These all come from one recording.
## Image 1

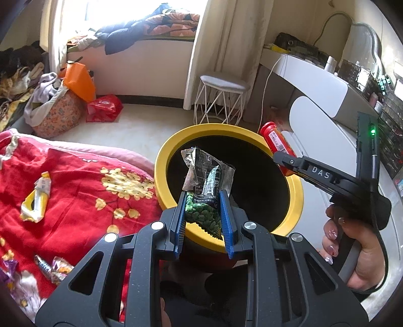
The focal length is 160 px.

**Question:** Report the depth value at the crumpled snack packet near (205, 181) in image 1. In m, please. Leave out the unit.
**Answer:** 0.13

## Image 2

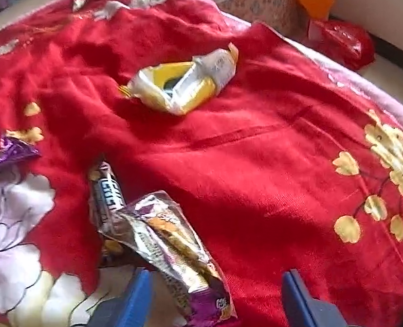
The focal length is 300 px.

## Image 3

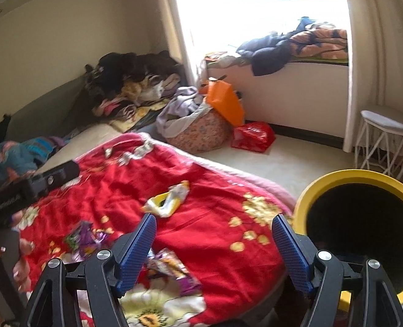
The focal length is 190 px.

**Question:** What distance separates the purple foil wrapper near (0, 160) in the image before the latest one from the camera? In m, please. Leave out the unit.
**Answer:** 0.18

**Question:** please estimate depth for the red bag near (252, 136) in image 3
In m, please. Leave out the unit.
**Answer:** 1.43

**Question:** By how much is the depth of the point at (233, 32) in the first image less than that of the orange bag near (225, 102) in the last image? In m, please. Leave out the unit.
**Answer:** 0.64

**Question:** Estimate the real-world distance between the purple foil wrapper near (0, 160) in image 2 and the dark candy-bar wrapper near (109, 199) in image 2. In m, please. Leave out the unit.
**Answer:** 0.10

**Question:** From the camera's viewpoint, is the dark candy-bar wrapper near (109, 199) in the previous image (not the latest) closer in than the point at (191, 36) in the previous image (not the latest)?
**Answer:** Yes.

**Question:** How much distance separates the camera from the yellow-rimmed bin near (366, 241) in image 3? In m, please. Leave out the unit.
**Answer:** 0.27

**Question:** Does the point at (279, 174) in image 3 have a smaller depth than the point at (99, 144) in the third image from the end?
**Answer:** No.

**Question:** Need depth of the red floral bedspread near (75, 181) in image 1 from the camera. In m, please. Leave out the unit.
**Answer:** 0.19

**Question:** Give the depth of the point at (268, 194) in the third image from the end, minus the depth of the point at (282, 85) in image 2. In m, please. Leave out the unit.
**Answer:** 0.09

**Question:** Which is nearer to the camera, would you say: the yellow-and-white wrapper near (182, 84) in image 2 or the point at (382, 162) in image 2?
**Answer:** point at (382, 162) in image 2

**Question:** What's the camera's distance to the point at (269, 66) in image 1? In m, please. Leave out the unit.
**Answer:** 0.84

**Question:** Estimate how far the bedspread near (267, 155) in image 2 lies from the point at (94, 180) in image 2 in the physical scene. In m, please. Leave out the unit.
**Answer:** 0.11

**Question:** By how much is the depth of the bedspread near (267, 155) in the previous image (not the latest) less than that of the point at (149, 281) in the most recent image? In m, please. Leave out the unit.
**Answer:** 0.04

